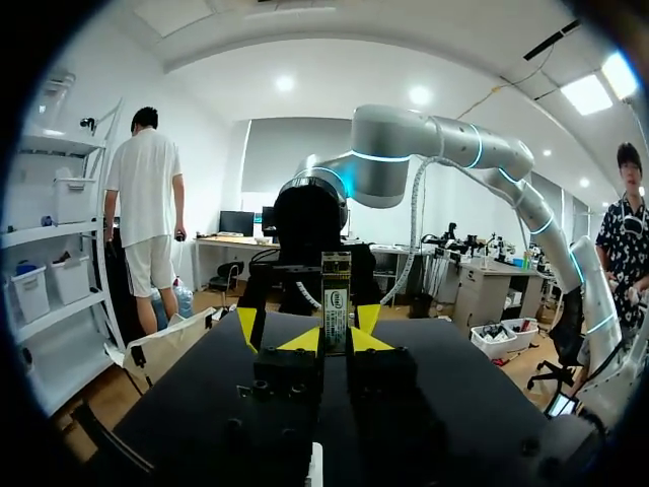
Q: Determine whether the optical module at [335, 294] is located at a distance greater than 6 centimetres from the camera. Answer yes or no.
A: Yes.
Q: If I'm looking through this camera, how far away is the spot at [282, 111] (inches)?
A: 100.4 inches.
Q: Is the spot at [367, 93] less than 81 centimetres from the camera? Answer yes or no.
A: No.
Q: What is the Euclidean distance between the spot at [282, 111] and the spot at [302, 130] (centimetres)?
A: 43.8 centimetres.
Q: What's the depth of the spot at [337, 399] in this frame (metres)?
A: 0.293 metres.
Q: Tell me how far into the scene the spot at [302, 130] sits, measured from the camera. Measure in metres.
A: 2.808 metres.
